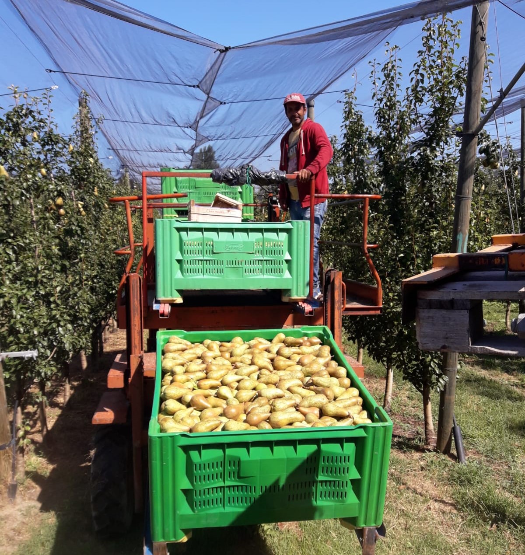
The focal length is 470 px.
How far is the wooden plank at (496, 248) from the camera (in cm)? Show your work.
Edge pixels: (476, 252), (511, 245)
Real span ≈ 19.3 cm
Span in the image = sqrt((511 - 476)^2 + (252 - 245)^2) = 36 px
Depth = focal length * real span / span in the image = 470 * 19.3 / 36 = 252.0 cm
